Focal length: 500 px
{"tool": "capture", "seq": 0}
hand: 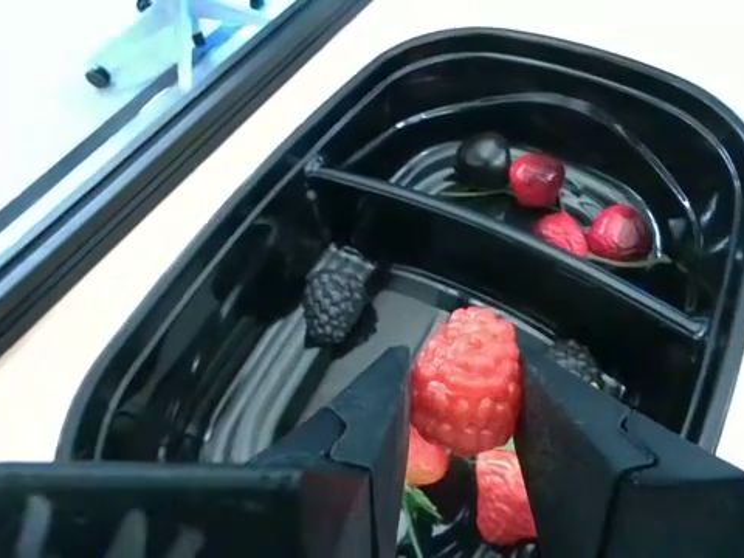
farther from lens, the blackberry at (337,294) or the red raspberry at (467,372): blackberry
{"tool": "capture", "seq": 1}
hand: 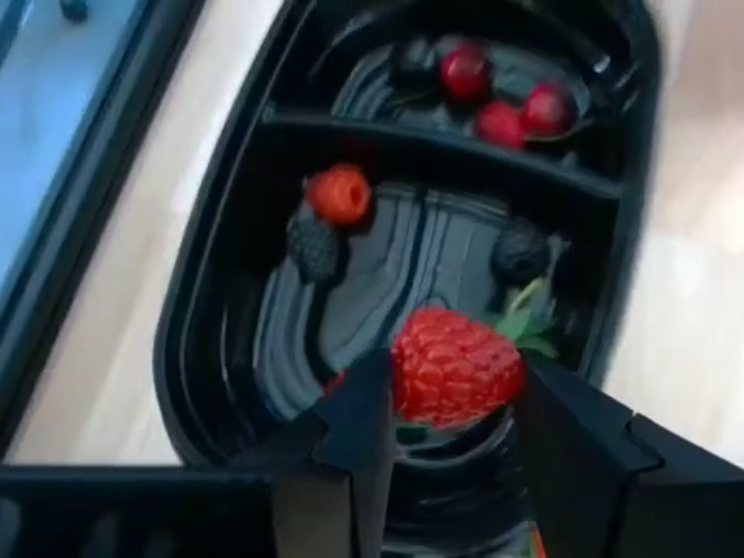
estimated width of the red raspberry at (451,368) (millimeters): 24
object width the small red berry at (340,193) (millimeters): 26
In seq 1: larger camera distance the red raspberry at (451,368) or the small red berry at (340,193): small red berry
